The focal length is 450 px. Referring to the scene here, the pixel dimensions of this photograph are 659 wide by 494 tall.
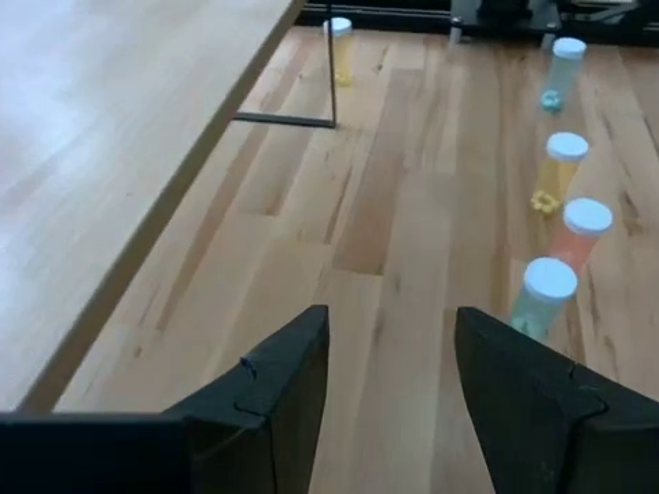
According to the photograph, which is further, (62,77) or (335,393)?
(335,393)

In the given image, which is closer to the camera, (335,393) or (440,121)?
(335,393)

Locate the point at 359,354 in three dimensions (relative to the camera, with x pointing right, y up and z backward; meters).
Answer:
(0.019, -0.068, -0.281)

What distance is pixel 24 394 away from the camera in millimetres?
121

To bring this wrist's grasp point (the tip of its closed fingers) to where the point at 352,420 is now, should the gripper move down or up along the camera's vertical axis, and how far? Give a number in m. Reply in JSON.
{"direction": "down", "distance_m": 0.081}

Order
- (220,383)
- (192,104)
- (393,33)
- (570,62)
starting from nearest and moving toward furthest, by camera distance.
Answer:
(220,383) < (192,104) < (570,62) < (393,33)

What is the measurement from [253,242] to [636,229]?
294 millimetres

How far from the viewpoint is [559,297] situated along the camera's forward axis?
0.22m

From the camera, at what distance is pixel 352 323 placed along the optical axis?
11.64 inches

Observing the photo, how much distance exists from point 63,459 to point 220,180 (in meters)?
0.37

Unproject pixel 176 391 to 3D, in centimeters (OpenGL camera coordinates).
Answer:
(-9.2, -8.8, -27.5)

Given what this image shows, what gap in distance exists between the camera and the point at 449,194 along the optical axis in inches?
14.30

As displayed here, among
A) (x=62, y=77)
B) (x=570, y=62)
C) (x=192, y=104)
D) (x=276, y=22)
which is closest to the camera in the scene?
(x=192, y=104)

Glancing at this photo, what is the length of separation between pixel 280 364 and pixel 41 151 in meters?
0.17

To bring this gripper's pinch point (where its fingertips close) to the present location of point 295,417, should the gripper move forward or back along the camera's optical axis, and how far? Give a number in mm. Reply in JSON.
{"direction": "back", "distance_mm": 41}

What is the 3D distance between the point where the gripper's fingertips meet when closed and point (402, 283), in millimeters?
207

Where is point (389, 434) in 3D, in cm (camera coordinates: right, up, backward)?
(3.4, -10.7, -25.0)

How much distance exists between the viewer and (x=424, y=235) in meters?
0.34

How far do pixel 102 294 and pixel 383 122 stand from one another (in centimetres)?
34.3

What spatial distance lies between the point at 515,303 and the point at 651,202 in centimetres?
17.7

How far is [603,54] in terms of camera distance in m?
0.49

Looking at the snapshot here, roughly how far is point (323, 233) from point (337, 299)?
0.06 metres

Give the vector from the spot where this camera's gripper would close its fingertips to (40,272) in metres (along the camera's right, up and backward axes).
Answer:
(-0.110, 0.012, -0.039)

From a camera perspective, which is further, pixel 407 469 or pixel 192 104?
pixel 407 469

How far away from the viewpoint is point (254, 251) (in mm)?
340

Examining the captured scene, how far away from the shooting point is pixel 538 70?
475 millimetres

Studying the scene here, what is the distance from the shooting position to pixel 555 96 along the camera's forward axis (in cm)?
42.2
